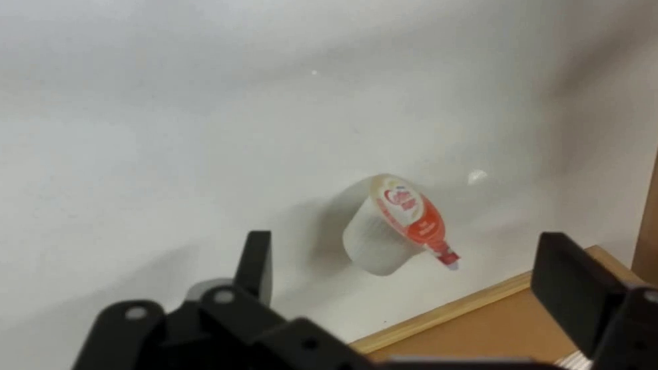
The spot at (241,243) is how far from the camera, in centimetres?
19.2 cm.
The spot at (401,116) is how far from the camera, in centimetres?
18.6 cm.
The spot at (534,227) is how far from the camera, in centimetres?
26.0 cm.
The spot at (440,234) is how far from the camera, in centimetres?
19.8 cm.
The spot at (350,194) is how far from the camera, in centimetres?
20.0 cm.
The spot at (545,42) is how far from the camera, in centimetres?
19.2 cm.
